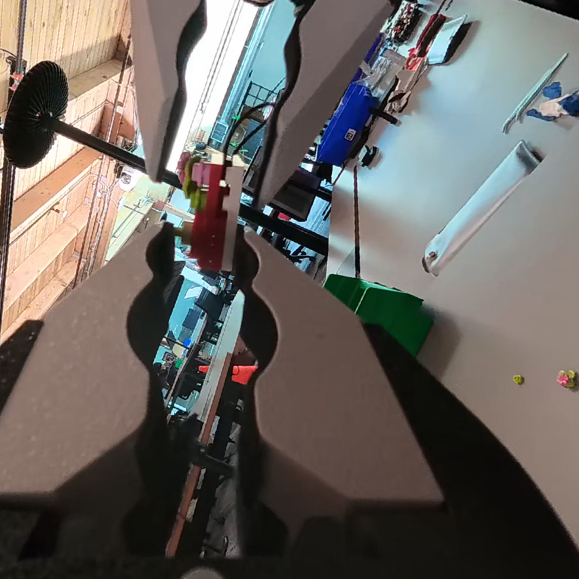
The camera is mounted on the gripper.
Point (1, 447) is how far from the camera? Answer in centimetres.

Roughly 6.3 cm.

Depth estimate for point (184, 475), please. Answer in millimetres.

Roughly 1922 mm.

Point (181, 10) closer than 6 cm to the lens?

No.

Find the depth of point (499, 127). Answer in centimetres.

Roughly 81.1 cm.

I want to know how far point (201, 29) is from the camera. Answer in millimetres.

Roughly 129 mm.

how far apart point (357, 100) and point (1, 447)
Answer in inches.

Roughly 74.5 in.

